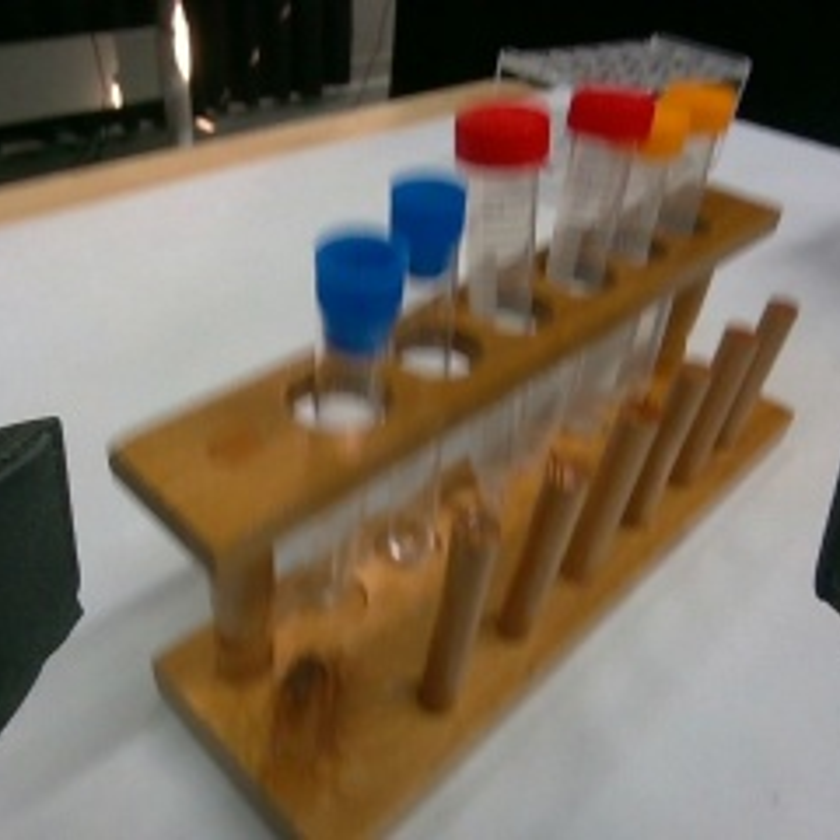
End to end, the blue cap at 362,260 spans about 2.3 cm.
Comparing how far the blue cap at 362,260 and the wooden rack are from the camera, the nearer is the blue cap.
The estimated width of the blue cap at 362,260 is 1.6 cm.
